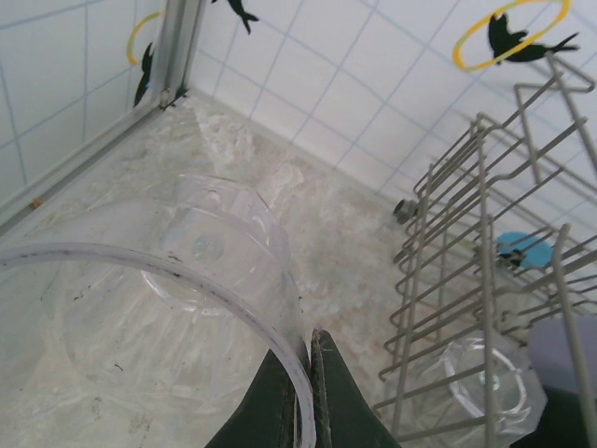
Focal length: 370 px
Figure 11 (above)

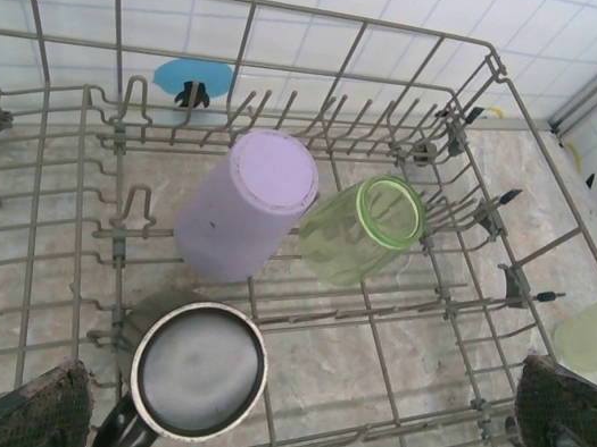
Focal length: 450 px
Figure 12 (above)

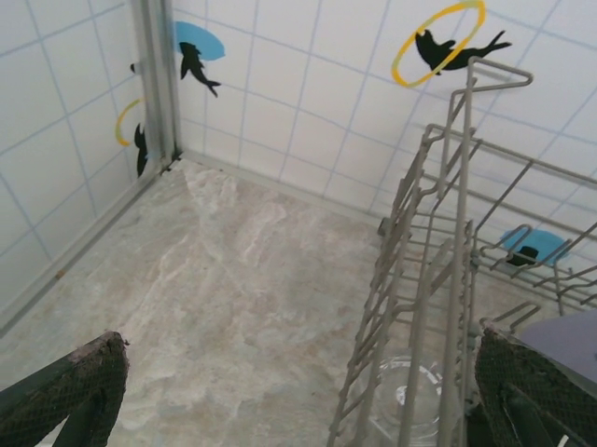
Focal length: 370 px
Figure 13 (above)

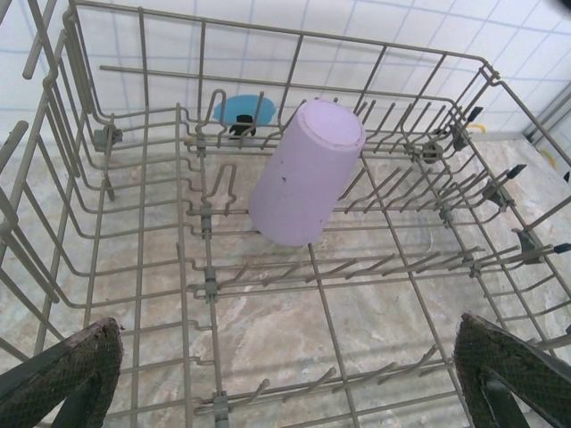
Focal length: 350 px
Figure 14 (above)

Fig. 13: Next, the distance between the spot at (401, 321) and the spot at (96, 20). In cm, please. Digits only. 46.8
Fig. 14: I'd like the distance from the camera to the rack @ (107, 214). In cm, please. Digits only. 38.5
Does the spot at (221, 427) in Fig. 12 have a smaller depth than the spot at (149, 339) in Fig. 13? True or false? true
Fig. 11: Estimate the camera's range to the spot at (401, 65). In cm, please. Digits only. 42.8
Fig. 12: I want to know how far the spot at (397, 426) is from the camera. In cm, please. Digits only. 39.4
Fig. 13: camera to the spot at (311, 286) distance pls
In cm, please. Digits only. 44.1
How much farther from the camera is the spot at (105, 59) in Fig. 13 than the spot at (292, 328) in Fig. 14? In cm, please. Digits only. 6.1
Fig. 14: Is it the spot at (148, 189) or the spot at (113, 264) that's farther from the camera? spot at (148, 189)
